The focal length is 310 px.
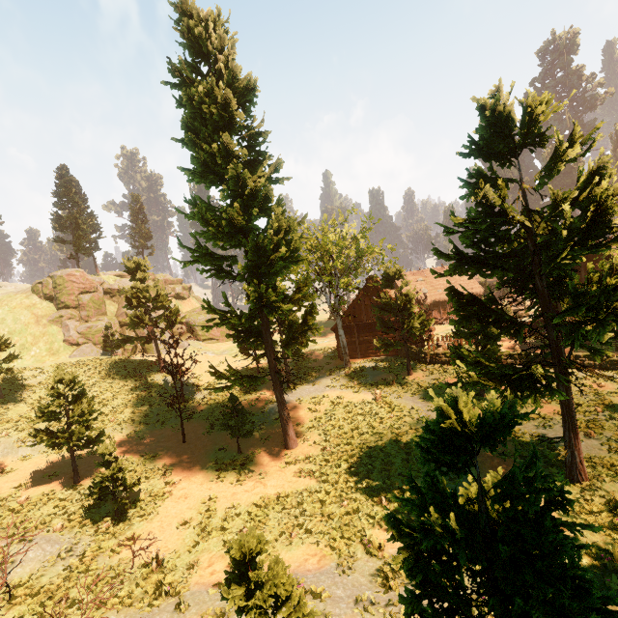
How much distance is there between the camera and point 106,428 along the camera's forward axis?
21969 millimetres

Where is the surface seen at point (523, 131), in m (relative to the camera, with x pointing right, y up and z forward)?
(7.26, 5.99, 10.45)

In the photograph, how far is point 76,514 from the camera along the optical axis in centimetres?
1428

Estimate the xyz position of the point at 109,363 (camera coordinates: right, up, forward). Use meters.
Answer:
(-20.18, -5.52, 31.27)

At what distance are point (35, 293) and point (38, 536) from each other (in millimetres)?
35489

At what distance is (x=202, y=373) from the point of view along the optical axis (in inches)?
1304

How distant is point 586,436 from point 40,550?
22.8 m

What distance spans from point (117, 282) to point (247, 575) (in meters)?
52.9

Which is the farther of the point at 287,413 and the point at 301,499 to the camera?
the point at 287,413

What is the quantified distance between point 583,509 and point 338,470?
371 inches

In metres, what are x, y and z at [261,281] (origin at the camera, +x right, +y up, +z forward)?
(-2.63, 1.52, 17.02)

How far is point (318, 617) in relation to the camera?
26.6 feet

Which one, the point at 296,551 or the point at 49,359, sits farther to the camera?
the point at 49,359

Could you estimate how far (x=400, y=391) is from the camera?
21828 millimetres

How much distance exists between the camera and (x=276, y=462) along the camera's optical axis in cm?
1755

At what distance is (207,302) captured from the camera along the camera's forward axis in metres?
15.1

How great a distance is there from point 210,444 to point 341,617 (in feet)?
46.5

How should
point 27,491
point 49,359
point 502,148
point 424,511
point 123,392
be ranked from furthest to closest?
1. point 49,359
2. point 123,392
3. point 27,491
4. point 502,148
5. point 424,511

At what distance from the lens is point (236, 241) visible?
16562mm

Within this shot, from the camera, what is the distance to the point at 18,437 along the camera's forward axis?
20.1 meters

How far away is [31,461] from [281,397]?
15921 mm

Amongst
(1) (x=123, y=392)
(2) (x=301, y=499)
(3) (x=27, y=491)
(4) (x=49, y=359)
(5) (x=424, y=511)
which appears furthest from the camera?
(4) (x=49, y=359)

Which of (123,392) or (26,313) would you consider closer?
(123,392)
